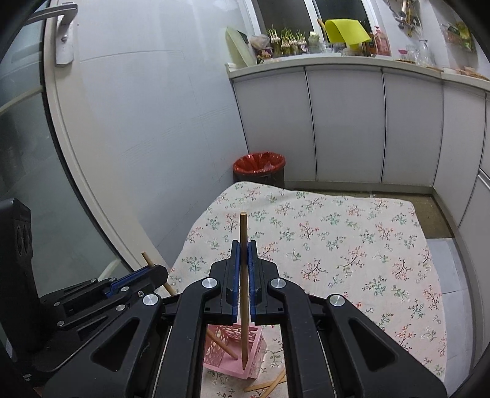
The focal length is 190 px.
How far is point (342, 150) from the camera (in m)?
0.881
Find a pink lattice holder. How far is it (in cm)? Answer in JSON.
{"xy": [216, 359], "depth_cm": 21.4}
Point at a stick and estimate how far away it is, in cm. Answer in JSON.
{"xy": [244, 319], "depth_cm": 12.0}
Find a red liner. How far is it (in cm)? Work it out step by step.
Pixel: (257, 163)
Opposite edges: (233, 165), (285, 161)
Apparent size = √((285 - 233)² + (165 - 161)²) = 52 px
Real size ≈ 25.8 cm
Distance from the camera = focal length · real size / apparent size = 190 · 25.8 / 52 = 94.3 cm
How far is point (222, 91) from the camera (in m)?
0.815
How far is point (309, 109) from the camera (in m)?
0.830
